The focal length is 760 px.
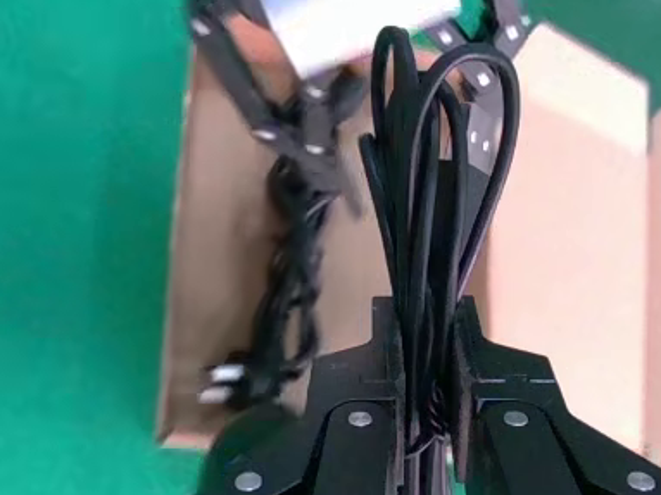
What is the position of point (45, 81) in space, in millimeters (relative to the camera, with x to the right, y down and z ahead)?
(-161, -93, 449)

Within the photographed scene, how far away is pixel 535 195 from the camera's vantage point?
0.510 metres

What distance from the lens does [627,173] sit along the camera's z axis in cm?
55.5

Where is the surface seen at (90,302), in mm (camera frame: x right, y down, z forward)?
(-134, 32, 433)

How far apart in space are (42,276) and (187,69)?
0.152m

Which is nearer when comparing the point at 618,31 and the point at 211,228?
the point at 211,228

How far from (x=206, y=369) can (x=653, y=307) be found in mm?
335

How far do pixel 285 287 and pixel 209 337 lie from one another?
53mm

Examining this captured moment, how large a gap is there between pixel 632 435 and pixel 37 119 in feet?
1.460

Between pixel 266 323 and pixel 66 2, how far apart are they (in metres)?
0.220

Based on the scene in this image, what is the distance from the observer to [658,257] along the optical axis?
0.556m

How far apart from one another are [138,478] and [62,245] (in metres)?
0.138

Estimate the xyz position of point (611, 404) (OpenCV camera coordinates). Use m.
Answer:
(0.203, 0.113, 0.522)

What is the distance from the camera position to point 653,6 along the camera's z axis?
0.610 meters

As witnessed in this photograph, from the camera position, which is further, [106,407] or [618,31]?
[618,31]

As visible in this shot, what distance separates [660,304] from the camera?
0.551m

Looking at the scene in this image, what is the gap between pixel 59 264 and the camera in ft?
1.416

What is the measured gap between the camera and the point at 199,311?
1.443 feet

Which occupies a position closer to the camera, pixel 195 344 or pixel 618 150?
pixel 195 344

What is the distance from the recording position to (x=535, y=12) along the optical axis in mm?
571

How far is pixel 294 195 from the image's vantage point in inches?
17.57
